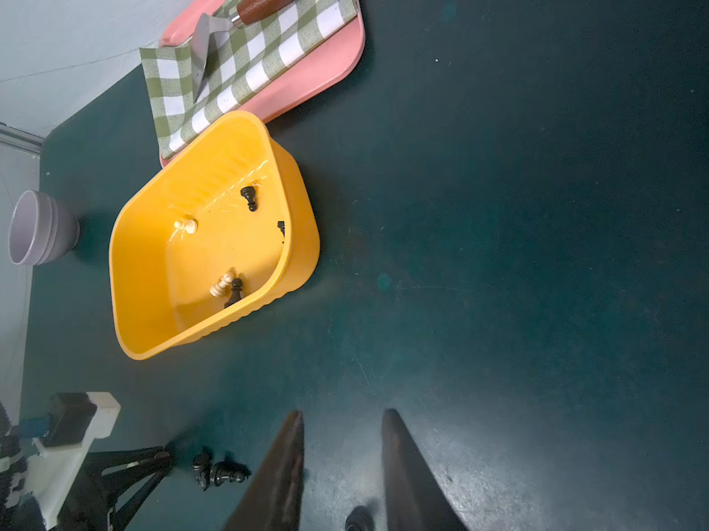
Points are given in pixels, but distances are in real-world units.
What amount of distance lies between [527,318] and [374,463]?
15.6 cm

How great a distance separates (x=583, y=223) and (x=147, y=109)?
0.579 meters

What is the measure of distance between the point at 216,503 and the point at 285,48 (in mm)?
449

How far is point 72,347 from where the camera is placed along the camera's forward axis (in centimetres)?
46.5

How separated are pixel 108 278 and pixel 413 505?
0.551 meters

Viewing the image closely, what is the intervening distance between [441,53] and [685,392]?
271mm

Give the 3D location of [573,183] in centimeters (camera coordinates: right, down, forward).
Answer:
(14.6, -5.2, 21.2)

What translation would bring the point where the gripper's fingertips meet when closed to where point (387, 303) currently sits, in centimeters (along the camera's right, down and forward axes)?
(3.4, -2.0, 15.8)

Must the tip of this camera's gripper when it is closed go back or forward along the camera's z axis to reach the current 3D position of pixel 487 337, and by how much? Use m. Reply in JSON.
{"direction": "forward", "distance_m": 0.126}

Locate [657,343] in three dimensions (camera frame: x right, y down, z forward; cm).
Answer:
(17.4, 4.2, 18.7)

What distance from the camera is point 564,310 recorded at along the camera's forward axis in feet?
0.676

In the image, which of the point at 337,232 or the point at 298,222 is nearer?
the point at 298,222

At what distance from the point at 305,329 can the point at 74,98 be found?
662 millimetres

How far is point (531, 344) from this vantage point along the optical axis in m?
0.211

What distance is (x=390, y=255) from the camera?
0.846 feet

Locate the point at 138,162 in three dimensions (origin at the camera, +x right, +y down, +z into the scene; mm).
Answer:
(-344, -153, 444)

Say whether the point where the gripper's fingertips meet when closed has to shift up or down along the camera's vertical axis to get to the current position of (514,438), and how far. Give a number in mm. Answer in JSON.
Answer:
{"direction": "down", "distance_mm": 58}

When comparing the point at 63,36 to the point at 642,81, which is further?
the point at 63,36

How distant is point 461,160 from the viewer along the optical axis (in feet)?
0.799

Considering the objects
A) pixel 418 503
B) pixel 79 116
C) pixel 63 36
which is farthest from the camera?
pixel 79 116

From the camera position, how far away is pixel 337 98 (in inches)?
11.75

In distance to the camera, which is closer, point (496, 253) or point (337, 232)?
point (496, 253)

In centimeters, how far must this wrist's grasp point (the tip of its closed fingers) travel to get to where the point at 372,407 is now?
16.6

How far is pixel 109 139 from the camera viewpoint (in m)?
0.493

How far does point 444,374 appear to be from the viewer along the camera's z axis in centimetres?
23.1

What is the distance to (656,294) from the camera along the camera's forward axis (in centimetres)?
18.9

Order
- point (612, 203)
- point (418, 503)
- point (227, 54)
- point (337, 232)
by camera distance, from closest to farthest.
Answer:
point (418, 503) < point (612, 203) < point (337, 232) < point (227, 54)
